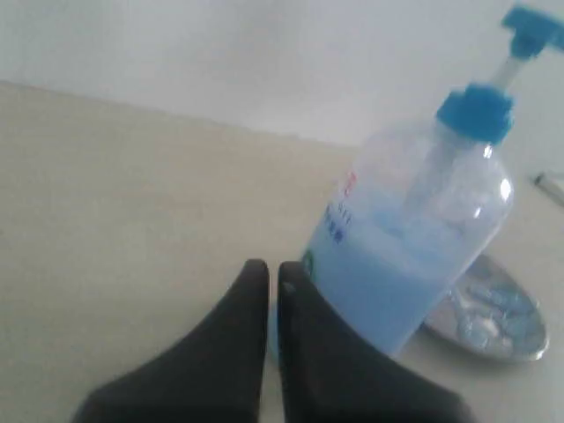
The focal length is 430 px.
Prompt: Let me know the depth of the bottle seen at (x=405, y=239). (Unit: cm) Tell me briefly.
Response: Roughly 22 centimeters from the viewpoint.

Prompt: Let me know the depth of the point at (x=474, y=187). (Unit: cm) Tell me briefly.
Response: Roughly 22 centimeters from the viewpoint.

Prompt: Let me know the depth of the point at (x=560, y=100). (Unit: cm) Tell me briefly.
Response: Roughly 77 centimeters from the viewpoint.

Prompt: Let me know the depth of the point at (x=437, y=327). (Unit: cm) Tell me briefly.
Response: Roughly 38 centimeters from the viewpoint.

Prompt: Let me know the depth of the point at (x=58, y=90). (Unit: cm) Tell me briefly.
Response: Roughly 51 centimeters from the viewpoint.

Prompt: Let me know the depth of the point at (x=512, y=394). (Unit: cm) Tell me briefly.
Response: Roughly 35 centimeters from the viewpoint.

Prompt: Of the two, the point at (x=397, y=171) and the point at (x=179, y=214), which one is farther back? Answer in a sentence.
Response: I think the point at (x=179, y=214).

